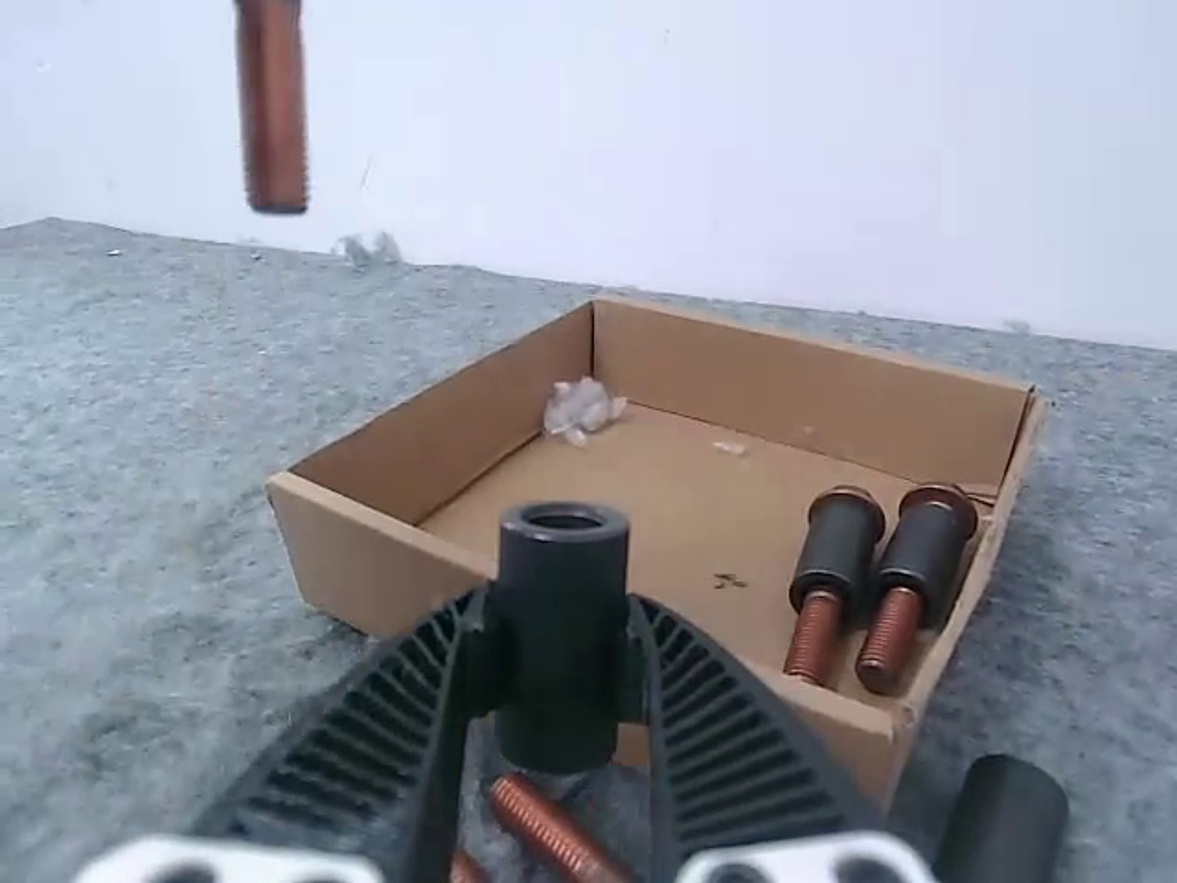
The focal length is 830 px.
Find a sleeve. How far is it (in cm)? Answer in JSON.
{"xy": [561, 615], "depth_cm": 11.7}
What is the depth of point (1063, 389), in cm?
34.1
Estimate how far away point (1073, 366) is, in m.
0.357
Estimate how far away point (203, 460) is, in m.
0.315
